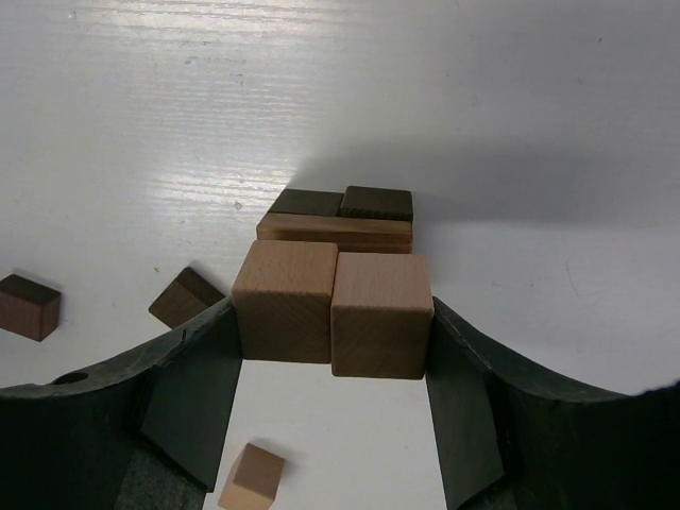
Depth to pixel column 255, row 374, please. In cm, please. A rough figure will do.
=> ~25cm
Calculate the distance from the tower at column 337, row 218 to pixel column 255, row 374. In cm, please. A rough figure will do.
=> ~13cm
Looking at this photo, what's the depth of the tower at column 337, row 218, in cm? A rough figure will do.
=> ~17cm
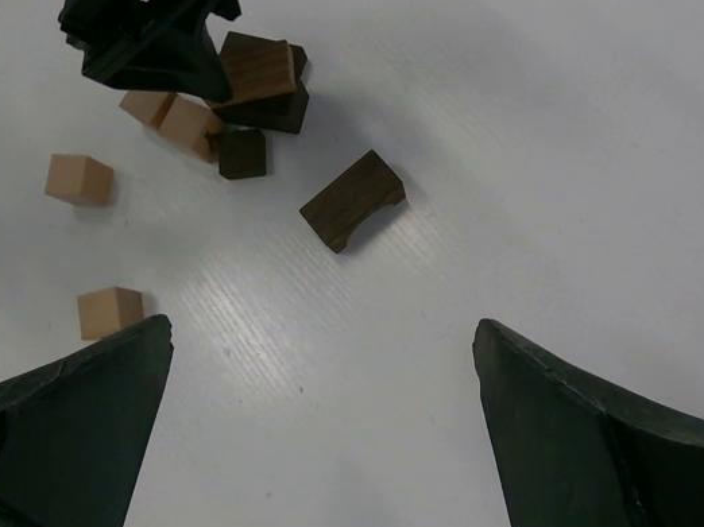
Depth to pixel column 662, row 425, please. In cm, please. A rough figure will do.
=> ~8cm
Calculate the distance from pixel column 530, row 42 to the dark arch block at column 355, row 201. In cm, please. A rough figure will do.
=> ~16cm
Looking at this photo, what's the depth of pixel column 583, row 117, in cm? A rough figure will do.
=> ~33cm
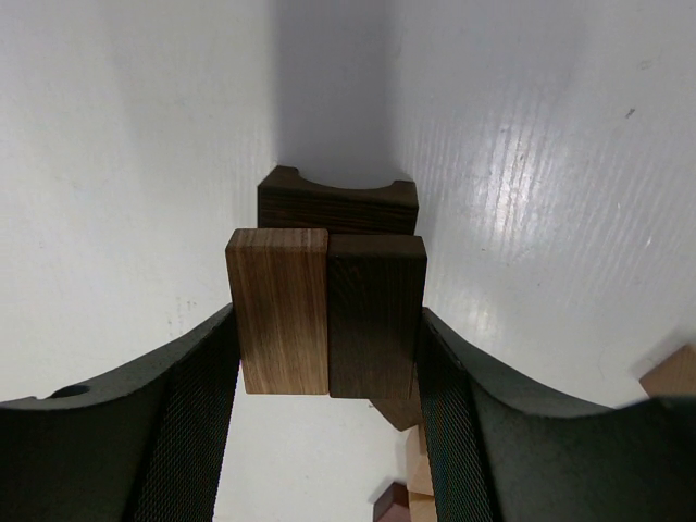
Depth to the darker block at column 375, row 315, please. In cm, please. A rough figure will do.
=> ~14cm
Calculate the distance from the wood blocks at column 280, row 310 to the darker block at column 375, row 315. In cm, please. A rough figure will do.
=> ~3cm
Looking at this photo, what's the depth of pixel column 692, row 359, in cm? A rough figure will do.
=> ~19cm
